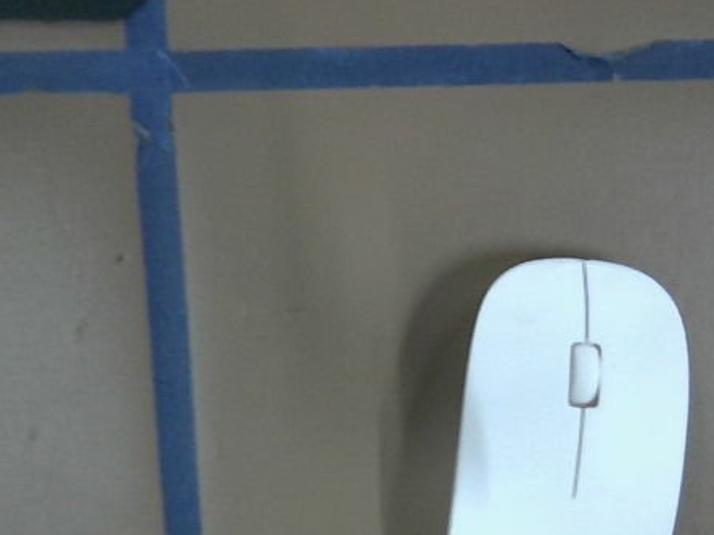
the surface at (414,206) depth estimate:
0.190 m.
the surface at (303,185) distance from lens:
0.189 m.
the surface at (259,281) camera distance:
0.193 m.
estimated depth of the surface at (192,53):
0.184 m.
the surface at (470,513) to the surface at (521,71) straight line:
0.111 m.
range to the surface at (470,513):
0.181 m.
